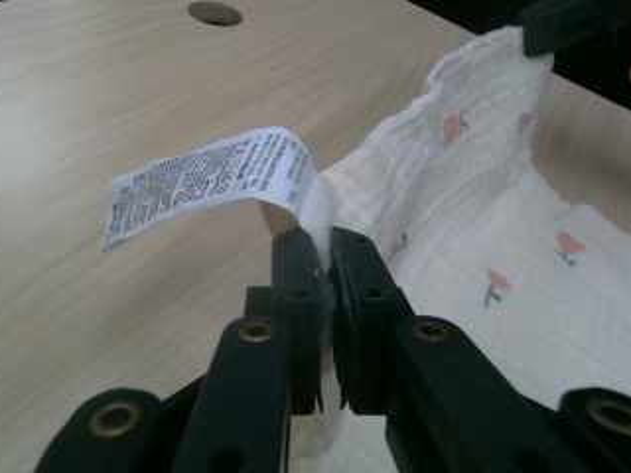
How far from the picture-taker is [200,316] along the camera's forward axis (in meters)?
0.182

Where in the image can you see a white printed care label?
(206, 182)

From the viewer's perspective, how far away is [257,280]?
20.2cm

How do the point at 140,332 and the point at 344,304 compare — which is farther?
the point at 140,332

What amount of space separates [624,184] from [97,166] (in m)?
0.383

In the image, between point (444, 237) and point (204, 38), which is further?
point (204, 38)

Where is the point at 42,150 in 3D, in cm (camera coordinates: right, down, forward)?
(-14.7, -4.6, 21.8)

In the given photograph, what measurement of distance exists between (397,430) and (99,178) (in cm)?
20.2

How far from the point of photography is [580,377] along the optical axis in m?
0.217

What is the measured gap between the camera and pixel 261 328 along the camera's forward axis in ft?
0.236

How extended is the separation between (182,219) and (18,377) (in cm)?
9.9

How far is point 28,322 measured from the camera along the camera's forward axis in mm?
159

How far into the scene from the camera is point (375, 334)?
0.078 metres

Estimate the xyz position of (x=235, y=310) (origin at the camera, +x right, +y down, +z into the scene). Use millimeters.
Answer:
(-36, 33, 189)

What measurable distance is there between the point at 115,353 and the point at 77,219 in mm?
74

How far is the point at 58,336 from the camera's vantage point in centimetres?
15.9

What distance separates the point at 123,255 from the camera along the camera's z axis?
7.51 inches
